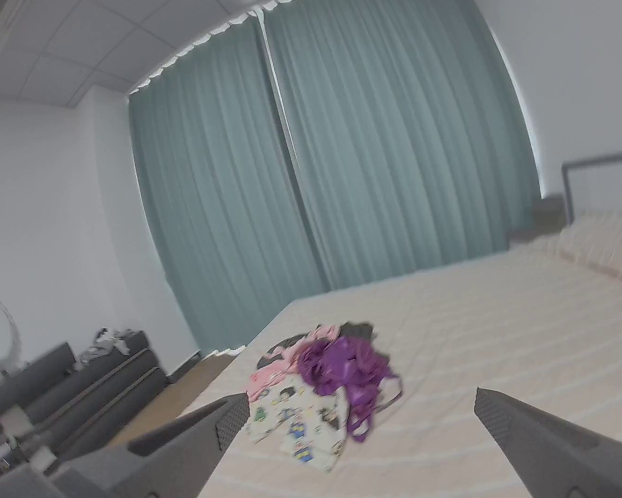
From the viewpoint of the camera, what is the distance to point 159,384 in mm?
1771

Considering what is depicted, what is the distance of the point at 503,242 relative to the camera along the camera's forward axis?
4.663 feet

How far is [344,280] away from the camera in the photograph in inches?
69.12

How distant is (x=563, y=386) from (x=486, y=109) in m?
1.80

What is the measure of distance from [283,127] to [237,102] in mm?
488

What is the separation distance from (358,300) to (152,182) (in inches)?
85.60

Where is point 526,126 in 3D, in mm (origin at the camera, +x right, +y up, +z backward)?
(1483, 945, -1220)

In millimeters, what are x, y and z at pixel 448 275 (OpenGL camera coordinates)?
(709, -129, -1116)

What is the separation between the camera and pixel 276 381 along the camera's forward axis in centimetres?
61.9

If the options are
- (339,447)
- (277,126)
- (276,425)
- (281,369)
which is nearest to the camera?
(339,447)

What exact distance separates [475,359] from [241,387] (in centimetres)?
73.3

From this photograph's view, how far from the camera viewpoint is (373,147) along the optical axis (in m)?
1.56

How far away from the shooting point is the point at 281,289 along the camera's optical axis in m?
1.94

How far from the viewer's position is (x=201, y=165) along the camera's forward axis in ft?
6.41

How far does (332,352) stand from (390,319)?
0.37m

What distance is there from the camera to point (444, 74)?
1.34 metres

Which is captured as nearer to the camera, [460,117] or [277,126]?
[460,117]

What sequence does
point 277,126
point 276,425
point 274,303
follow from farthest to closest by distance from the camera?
point 274,303 > point 277,126 > point 276,425

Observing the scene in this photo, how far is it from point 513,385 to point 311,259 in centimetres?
153.6

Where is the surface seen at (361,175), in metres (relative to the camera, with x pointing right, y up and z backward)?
(0.332, 0.508, -1.614)

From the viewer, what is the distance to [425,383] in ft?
1.52

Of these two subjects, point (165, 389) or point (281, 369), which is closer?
point (281, 369)

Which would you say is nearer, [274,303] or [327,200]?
[327,200]
